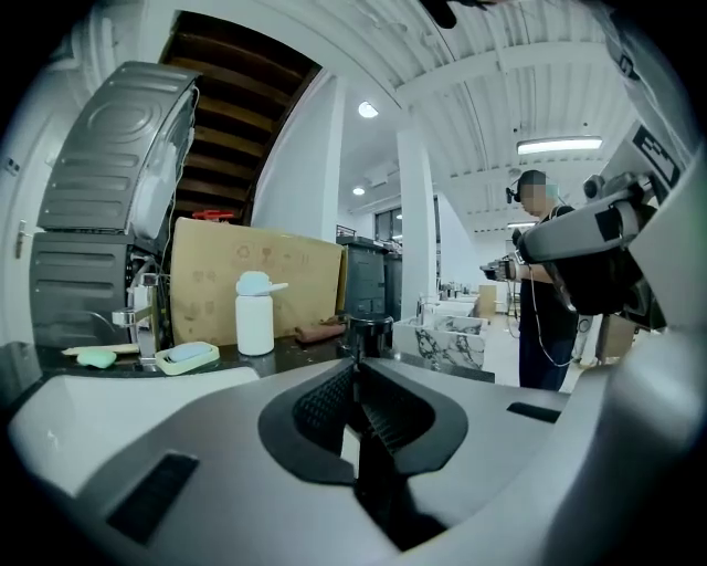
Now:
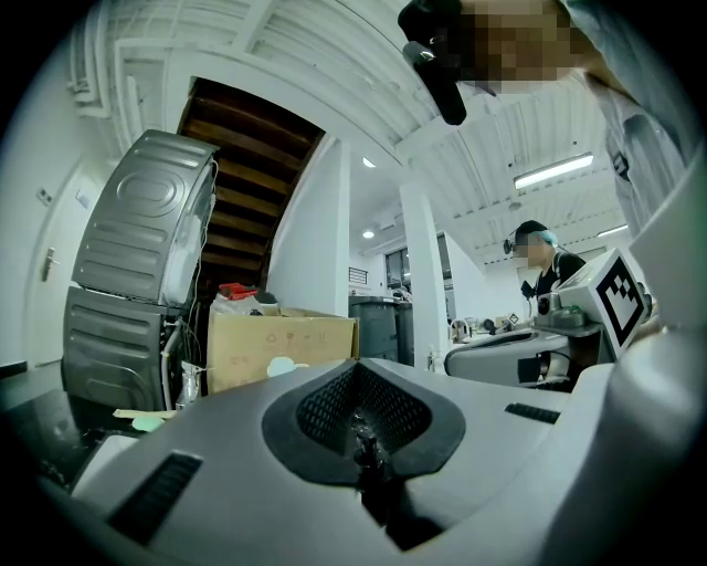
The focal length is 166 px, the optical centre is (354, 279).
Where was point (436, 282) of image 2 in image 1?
[429, 235]
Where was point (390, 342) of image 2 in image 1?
[377, 289]
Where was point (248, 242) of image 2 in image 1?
[228, 187]
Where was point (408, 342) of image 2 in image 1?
[395, 293]
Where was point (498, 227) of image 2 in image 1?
[494, 193]
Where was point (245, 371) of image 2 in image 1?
[211, 291]
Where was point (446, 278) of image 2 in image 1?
[436, 240]
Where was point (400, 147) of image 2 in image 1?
[401, 91]
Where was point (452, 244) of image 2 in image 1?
[445, 207]
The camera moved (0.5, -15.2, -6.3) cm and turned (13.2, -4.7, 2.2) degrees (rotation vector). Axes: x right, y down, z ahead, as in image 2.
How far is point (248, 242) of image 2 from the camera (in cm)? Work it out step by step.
Same point in image 1: (228, 187)
Lens distortion: too large to triangulate
Depth ≈ 184.3 cm
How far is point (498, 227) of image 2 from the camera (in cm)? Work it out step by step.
Same point in image 1: (494, 193)
Lens distortion: too large to triangulate
Depth ≈ 282.8 cm
